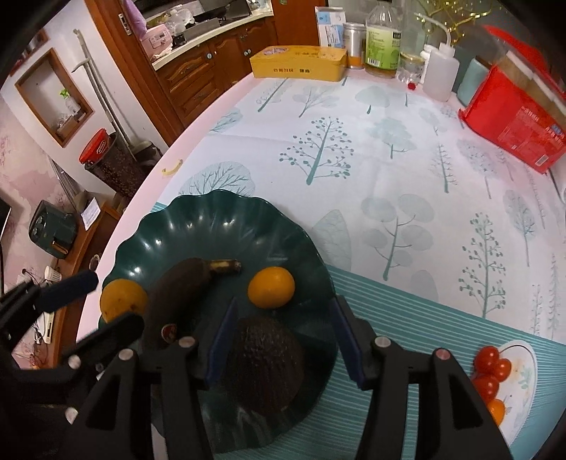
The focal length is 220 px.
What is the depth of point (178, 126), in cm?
90.9
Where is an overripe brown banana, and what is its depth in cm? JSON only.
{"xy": [179, 288], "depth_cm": 15.6}
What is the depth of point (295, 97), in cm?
29.4
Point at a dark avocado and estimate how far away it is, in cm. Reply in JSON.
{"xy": [264, 374], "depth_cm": 10.7}
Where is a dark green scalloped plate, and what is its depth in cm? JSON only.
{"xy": [219, 224], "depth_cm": 19.7}
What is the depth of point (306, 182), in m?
0.220
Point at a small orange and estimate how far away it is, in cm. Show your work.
Position in the image: (272, 286)
Edges: (248, 287), (294, 287)
Size in pixels = 294 − 248 = 46 px
Actual size ≈ 3.4 cm
Distance = focal length × actual size / size in pixels = 220 × 3.4 / 46 = 16.3 cm
